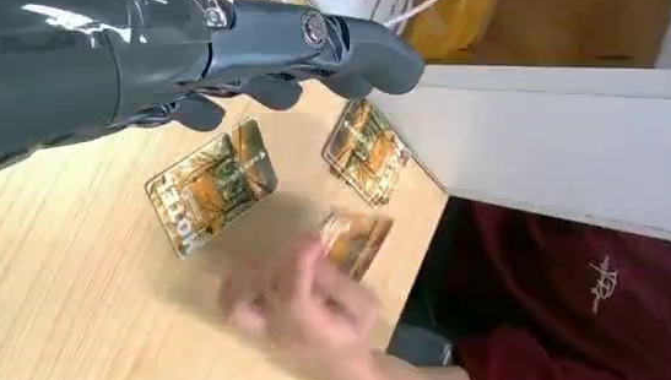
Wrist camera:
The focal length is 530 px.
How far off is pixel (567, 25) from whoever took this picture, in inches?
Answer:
~15.2 in
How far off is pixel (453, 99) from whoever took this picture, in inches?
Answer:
~13.5 in
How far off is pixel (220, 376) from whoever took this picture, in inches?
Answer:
~13.5 in
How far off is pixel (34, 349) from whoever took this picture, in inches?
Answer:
~9.5 in
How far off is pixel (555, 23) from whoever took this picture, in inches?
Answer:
~15.2 in
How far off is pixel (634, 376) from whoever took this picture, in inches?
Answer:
~22.1 in
